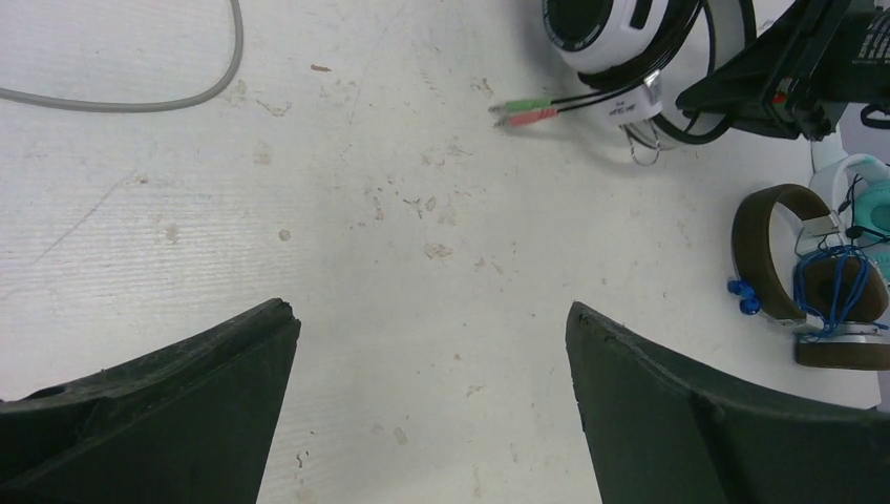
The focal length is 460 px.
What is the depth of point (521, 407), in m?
0.333
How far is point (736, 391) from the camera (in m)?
0.076
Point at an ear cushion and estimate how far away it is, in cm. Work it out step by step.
Location: (872, 202)
Edge pixels: (872, 185), (872, 228)
Apparent span = 228 − 185 = 43 px
Actual span ≈ 5.7 cm
Distance = focal length × actual span ÷ apparent span = 460 × 5.7 ÷ 43 = 61.0 cm
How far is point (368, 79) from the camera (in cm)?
30.3
